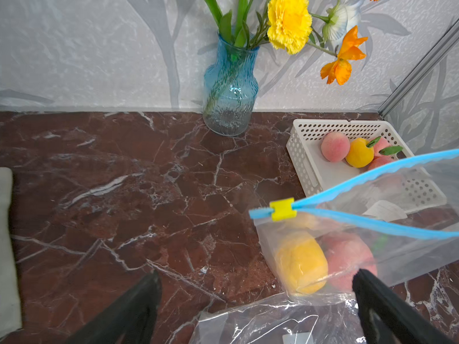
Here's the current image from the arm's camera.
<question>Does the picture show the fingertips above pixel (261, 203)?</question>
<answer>No.</answer>
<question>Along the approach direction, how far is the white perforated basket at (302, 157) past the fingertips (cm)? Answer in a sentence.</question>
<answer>Ignoring sideways offset, the white perforated basket at (302, 157) is ahead of the fingertips along the gripper's pointing direction by 35.7 centimeters.</answer>
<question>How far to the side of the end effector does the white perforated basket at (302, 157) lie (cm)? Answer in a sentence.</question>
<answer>The lateral shift required before the jaws line up with the white perforated basket at (302, 157) is 10.5 centimeters right.</answer>
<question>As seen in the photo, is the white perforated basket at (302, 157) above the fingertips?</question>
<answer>Yes.</answer>
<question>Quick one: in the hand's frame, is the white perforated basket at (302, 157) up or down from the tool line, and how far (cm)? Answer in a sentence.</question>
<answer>The gripper's vertical error to the white perforated basket at (302, 157), expressed in its own frame, is 9.2 centimeters down.</answer>
